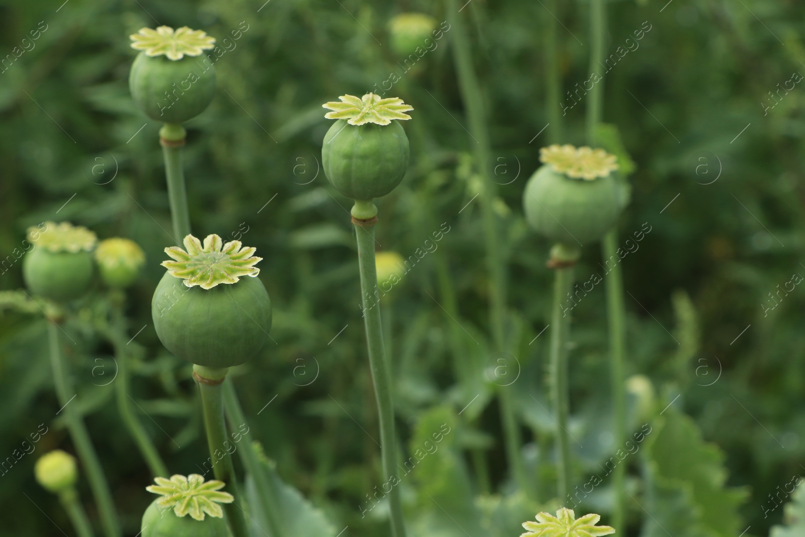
Query: 3.7 in: is the green poppy pod seen at (213, 303) wider than that? Reply YES or NO.
Result: NO
